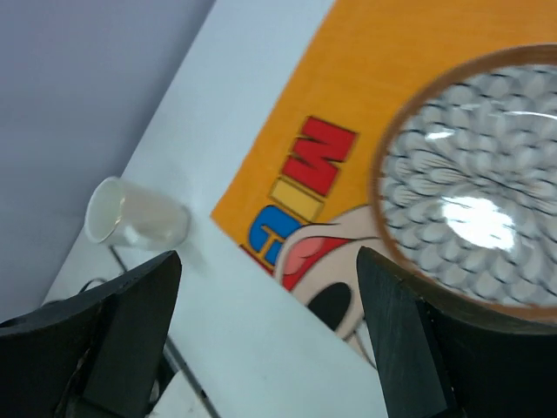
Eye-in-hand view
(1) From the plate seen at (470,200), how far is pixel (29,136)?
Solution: 62.8 cm
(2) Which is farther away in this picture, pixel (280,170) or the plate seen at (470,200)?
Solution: pixel (280,170)
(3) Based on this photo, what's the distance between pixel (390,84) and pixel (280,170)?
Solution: 15.2 cm
